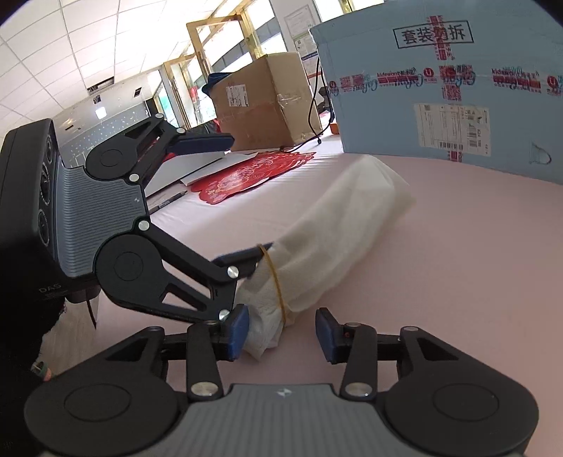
[request] how far away is the big blue box at (457, 88) from the camera in this shot
Use a full sentence.
[reply] Along the camera's viewing axis, the big blue box at (457, 88) is 259mm out.
[request] Which of the red paper cutout at (253, 172) or the brown box at (264, 102) is the shorter distance from the camera? Use a full sentence.
[reply] Comparing the red paper cutout at (253, 172) and the brown box at (264, 102), the smaller distance from the camera belongs to the red paper cutout.
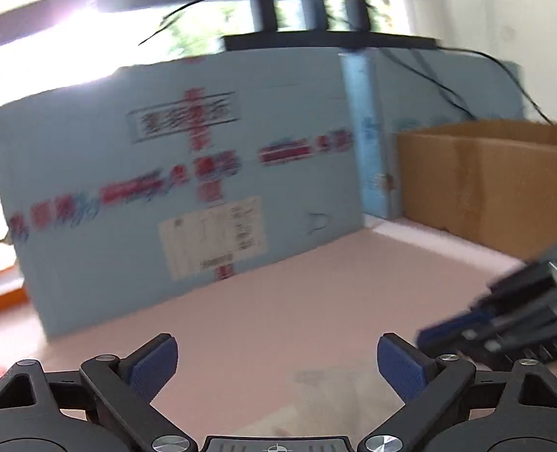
[request] how far away is the bag at (317, 396) from the camera in this shot
Use a full sentence.
[reply] Along the camera's viewing axis, the bag at (317, 396) is 230mm out.
[request] Which of the pink table at (278, 293) or the surface at (45, 18) is the shorter distance from the camera? Use a full sentence.
[reply] Comparing the pink table at (278, 293) and the surface at (45, 18), the smaller distance from the camera belongs to the pink table at (278, 293).
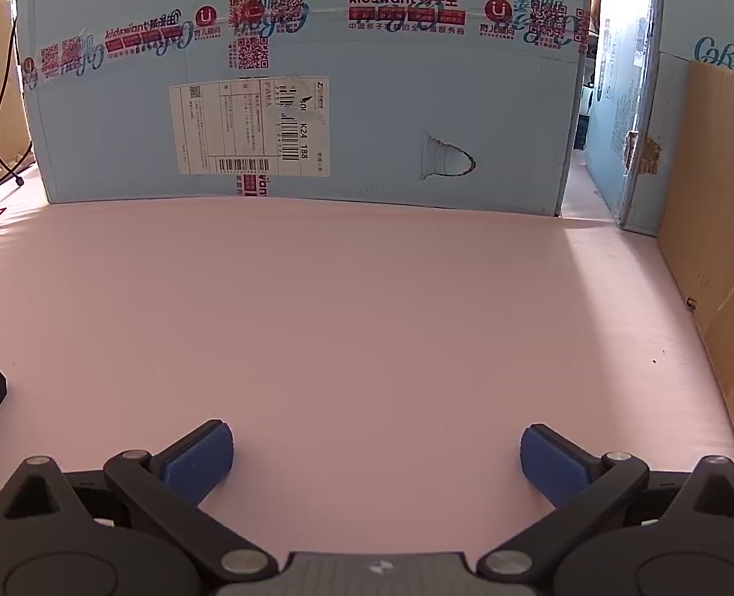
[request] how far away is the light-blue carton at (317, 51) from the camera in this shot
Use a full sentence.
[reply] Along the camera's viewing axis, the light-blue carton at (317, 51) is 268mm out.
[request] Which of the surface at (485, 506) or the bare counter at (377, 304) is the shorter distance from the camera? Use a full sentence.
[reply] Comparing the surface at (485, 506) and the bare counter at (377, 304), the smaller distance from the camera belongs to the surface at (485, 506).
